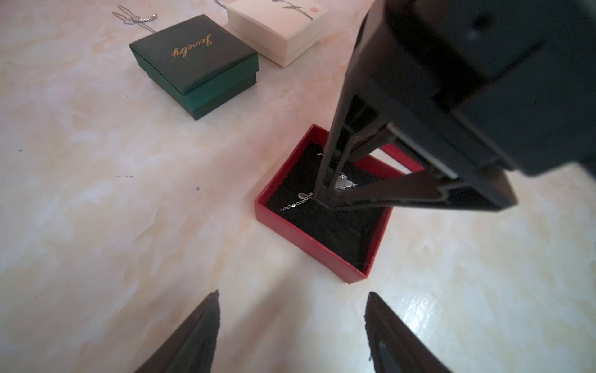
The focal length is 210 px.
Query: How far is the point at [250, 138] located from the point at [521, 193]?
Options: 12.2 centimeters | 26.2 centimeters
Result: 26.2 centimeters
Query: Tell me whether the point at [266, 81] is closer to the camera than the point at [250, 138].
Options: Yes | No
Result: No
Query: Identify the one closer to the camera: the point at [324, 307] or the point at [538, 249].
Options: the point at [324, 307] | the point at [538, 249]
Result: the point at [324, 307]
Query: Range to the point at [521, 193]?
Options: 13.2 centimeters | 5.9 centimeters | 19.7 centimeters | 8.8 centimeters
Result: 19.7 centimeters
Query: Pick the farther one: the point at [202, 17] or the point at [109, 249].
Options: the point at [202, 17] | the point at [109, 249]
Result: the point at [202, 17]
